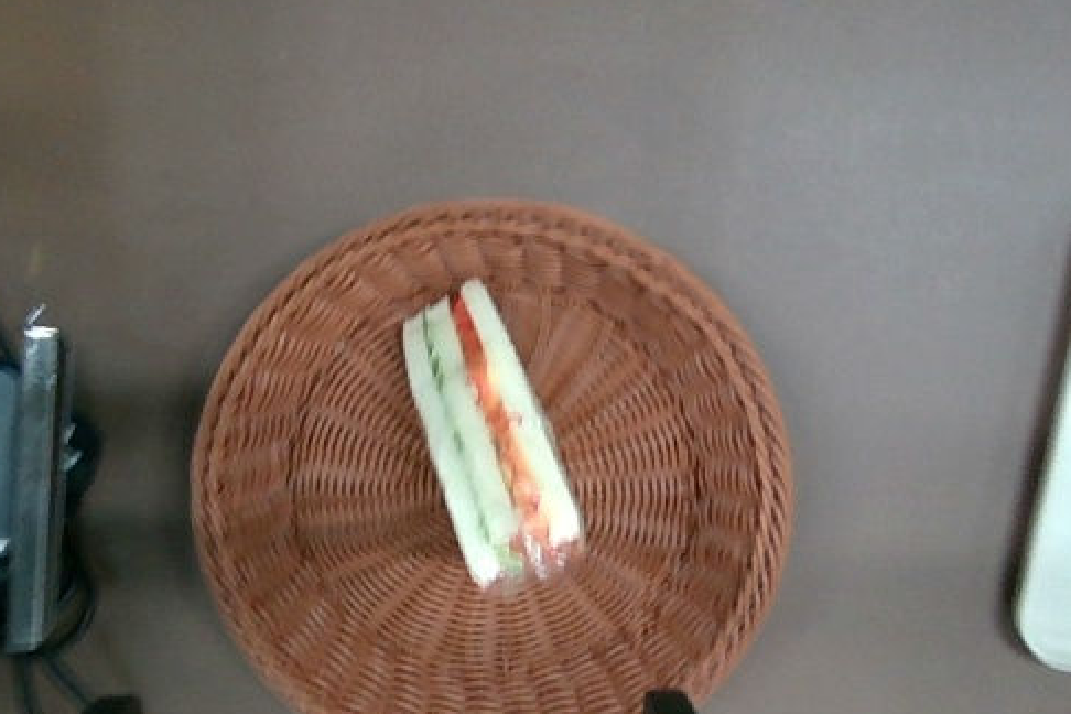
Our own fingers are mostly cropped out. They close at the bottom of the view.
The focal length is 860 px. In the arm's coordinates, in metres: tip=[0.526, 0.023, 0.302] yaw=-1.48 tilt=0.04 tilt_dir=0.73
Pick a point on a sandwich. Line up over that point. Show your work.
Sandwich: at (490, 435)
Going straight down, the gripper lands at: (486, 489)
Offset right in the picture: about 0.002 m
Offset up in the picture: about 0.019 m
Picture right, in the arm's axes = (cos(yaw), sin(yaw)) = (cos(-1.48), sin(-1.48)) = (0.091, -0.996)
Picture up, in the arm's axes = (-sin(yaw), cos(yaw)) = (0.996, 0.091)
Move = offset right * picture right + offset up * picture up = 0.002 * (0.091, -0.996) + 0.019 * (0.996, 0.091) = (0.019, 0.000) m
New position = tip + move = (0.526, 0.023) + (0.019, 0.000) = (0.545, 0.023) m
Length of the move = sqrt(0.019^2 + 0.000^2) = 0.019 m
Lined up before the move (within 0.02 m)? 0.019 < 0.02, so yes
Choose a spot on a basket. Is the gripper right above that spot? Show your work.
Basket: at (675, 611)
Going straight down, the gripper lands at: (486, 489)
Offset right in the picture: about 0.095 m
Offset up in the picture: about -0.088 m
Picture right, in the arm's axes = (cos(yaw), sin(yaw)) = (cos(-1.48), sin(-1.48)) = (0.091, -0.996)
Picture up, in the arm's axes = (-sin(yaw), cos(yaw)) = (0.996, 0.091)
Move = offset right * picture right + offset up * picture up = 0.095 * (0.091, -0.996) + (-0.088) * (0.996, 0.091) = (-0.079, -0.103) m
New position = tip + move = (0.526, 0.023) + (-0.079, -0.103) = (0.447, -0.080) m
Length of the move = sqrt((-0.079)^2 + (-0.103)^2) = 0.130 m
Lined up (within 0.02 m)? 0.130 >= 0.02, so no
